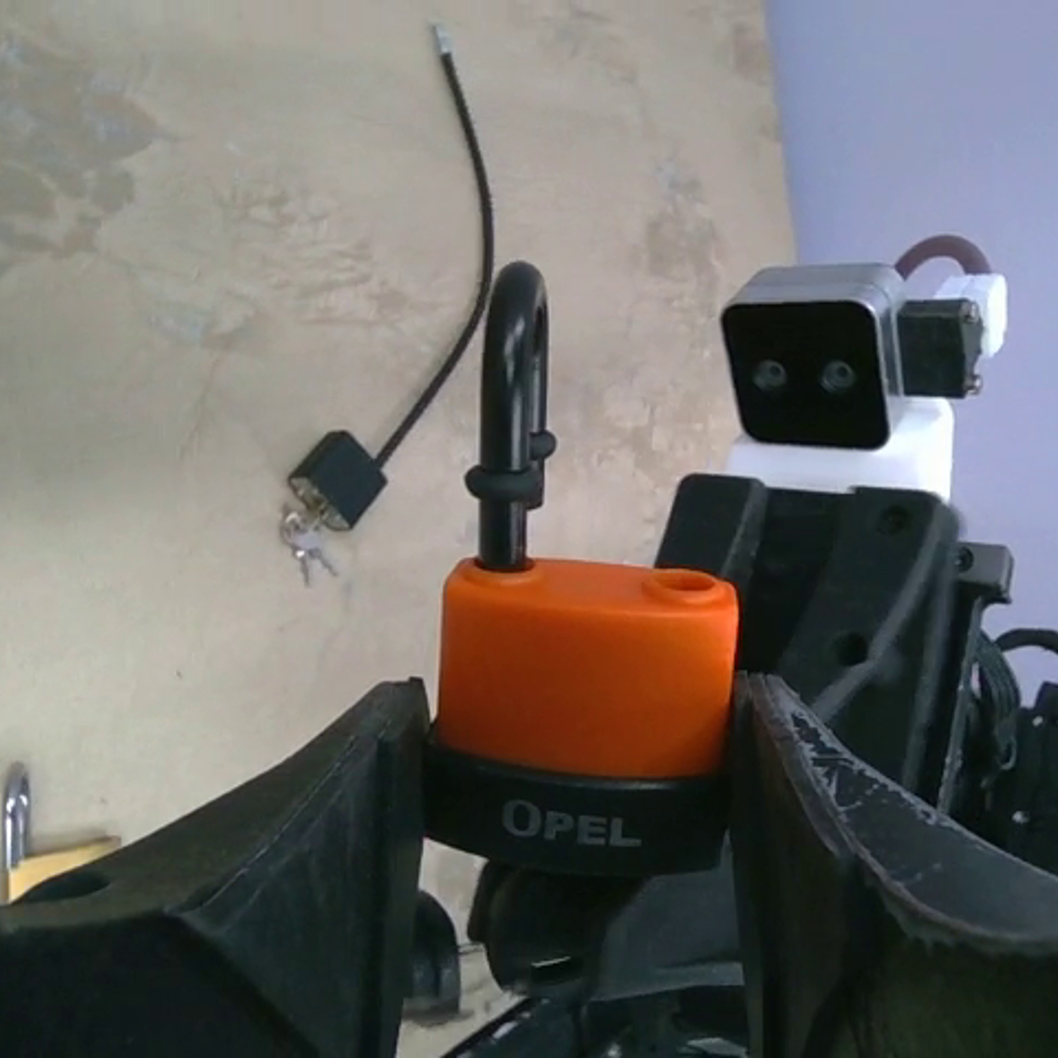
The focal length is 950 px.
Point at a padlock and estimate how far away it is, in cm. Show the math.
Location: (574, 772)
Opposite edges: (463, 560), (733, 587)
Span in the image = √((733 − 463)² + (587 − 560)²) = 271 px
Actual span ≈ 3.8 cm
Distance from the camera = focal length × actual span / span in the image = 950 × 3.8 / 271 = 13.3 cm
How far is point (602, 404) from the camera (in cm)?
56.6
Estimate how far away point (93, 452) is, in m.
0.354
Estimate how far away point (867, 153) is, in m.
0.731
